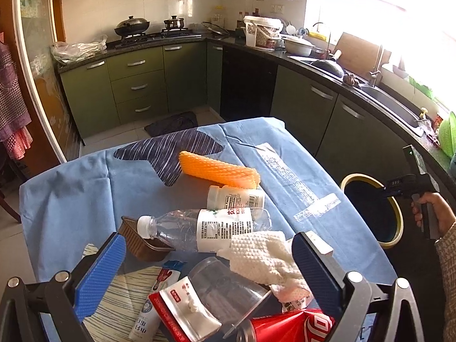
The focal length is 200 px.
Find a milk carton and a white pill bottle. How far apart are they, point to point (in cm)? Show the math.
Milk carton: at (184, 314), depth: about 12.3 cm
White pill bottle: at (236, 197), depth: about 28.9 cm
Difference across the image: about 9.5 cm
Depth difference = 28.9 - 12.3 = 16.6 cm
Distance = sqrt(difference across the image^2 + depth difference^2) = sqrt(9.5^2 + 16.6^2) = 19.1 cm
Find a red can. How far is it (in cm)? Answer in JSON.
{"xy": [288, 337], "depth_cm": 14.7}
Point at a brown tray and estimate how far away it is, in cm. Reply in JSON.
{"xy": [142, 242], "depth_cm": 21.8}
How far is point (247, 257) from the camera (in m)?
0.196
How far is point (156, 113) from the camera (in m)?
1.799
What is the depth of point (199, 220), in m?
0.244
